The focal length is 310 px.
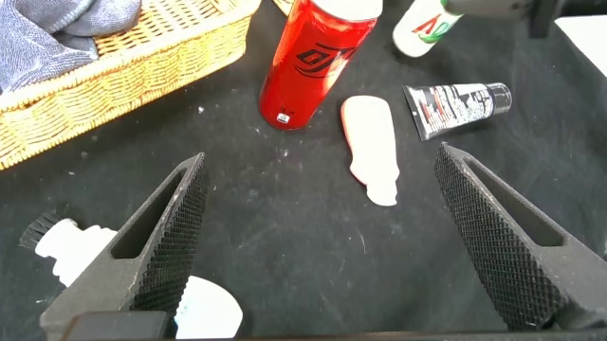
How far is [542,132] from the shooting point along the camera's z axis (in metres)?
0.45

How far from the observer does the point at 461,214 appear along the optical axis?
107mm

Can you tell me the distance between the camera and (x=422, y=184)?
0.34 m

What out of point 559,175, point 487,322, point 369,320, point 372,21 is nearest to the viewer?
point 372,21

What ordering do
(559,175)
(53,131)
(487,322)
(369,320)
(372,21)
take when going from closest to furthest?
(372,21)
(53,131)
(369,320)
(487,322)
(559,175)

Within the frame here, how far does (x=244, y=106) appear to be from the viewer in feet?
0.99

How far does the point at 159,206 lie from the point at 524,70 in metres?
0.60

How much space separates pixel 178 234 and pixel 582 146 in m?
0.61

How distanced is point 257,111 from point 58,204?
0.18 metres

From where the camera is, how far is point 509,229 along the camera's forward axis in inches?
3.25

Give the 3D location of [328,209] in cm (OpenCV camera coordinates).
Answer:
(2.9, 3.8, 29.0)

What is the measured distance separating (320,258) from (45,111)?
0.23 m

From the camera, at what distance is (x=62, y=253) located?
0.19 metres

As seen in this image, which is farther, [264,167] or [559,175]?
[559,175]

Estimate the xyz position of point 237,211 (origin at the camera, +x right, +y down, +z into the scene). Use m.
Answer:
(-0.051, 0.036, 0.263)

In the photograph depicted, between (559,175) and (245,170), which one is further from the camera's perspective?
(559,175)

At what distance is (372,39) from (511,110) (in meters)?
0.24

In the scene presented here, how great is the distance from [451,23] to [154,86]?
0.32m

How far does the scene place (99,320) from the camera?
5.8 centimetres

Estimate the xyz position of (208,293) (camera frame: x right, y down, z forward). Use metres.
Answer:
(-0.060, 0.083, 0.205)

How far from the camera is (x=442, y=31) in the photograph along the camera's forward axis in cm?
35.6

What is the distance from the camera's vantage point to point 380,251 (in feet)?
0.96

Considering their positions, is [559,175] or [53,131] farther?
[559,175]
